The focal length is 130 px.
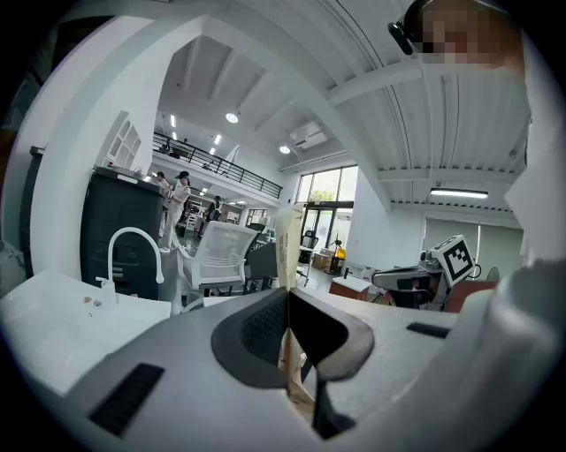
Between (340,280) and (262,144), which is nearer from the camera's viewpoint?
(340,280)

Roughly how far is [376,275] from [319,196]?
587.1 centimetres

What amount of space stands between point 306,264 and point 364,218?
9.397ft

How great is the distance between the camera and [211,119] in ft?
14.076

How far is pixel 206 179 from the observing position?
4955 millimetres

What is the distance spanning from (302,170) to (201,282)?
6613 mm

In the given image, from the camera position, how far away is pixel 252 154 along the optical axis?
19.933 ft

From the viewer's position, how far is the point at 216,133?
188.81 inches

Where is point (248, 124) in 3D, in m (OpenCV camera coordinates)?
(-1.699, -4.544, 5.160)

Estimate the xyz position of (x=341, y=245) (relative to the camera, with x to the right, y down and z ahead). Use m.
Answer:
(2.069, 0.836, 4.639)

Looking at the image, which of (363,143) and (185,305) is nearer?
(185,305)

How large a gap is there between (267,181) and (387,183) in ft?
17.705

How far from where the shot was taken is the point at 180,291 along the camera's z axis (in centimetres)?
113.2

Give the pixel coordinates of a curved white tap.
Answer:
(110,260)

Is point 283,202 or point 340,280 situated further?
point 283,202

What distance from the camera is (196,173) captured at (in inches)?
183.60

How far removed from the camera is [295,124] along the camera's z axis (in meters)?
4.663

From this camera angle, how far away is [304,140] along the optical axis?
477.6 centimetres
